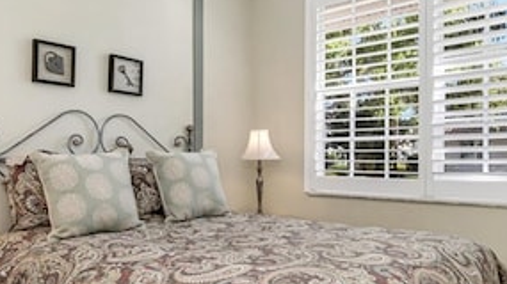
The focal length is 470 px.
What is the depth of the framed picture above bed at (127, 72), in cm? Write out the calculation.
Edges: (125, 56), (125, 95)
True span ≈ 26.4 cm
Span in the image = 95 − 56 = 39 px
Depth = focal length × true span / span in the image = 470 × 26.4 / 39 = 318.2 cm
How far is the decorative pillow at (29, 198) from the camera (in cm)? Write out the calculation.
Edges: (25, 156), (35, 228)
True span ≈ 35.8 cm
Span in the image = √((35 − 25)² + (228 − 156)²) = 73 px
Depth = focal length × true span / span in the image = 470 × 35.8 / 73 = 230.5 cm
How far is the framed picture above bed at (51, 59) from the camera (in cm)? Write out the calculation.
Edges: (53, 41), (53, 85)
True span ≈ 25.9 cm
Span in the image = 85 − 41 = 44 px
Depth = focal length × true span / span in the image = 470 × 25.9 / 44 = 276.7 cm
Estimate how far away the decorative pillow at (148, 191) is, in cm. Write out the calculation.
Edges: (137, 157), (152, 216)
True span ≈ 35.9 cm
Span in the image = √((152 − 137)² + (216 − 157)²) = 61 px
Depth = focal length × true span / span in the image = 470 × 35.9 / 61 = 276.6 cm
